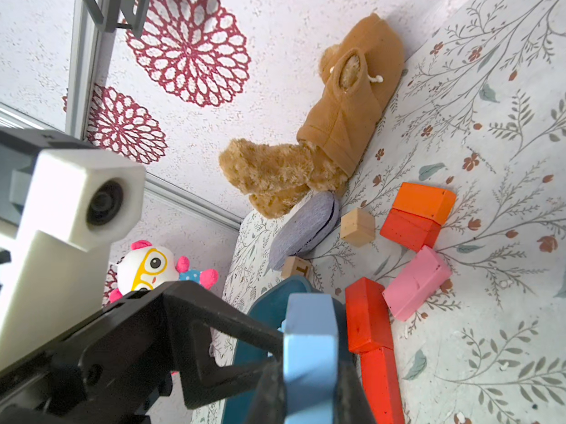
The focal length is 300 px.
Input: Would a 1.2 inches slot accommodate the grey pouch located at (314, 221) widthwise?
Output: No
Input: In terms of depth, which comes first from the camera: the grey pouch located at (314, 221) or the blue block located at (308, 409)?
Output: The blue block
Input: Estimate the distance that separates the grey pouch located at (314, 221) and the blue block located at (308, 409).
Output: Around 0.343 metres
